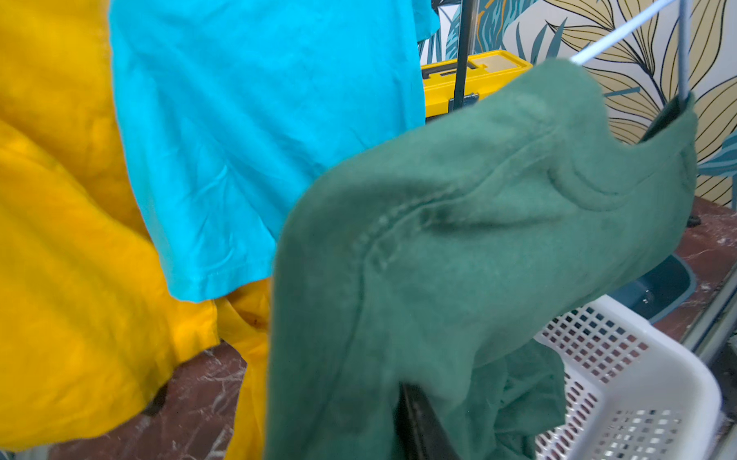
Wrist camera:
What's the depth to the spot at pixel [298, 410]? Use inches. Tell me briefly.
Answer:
2.6 in.
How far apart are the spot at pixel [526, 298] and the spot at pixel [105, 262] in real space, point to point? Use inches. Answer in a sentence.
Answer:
The distance is about 9.7 in.
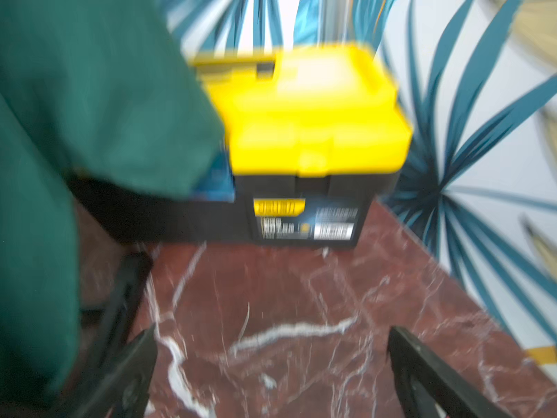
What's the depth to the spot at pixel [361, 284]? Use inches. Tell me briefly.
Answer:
10.7 in.
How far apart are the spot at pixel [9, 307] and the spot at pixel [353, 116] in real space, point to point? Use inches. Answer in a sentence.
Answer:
The distance is about 10.3 in.
